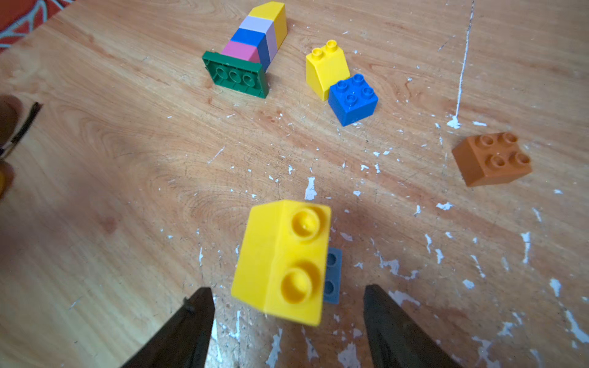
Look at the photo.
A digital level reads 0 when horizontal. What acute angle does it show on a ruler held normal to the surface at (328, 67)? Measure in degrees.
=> 50
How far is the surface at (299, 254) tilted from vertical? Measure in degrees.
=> 87
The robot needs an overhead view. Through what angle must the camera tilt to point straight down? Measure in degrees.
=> 23
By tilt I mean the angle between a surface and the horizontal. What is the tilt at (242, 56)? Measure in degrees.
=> 3
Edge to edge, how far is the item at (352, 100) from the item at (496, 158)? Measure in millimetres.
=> 69
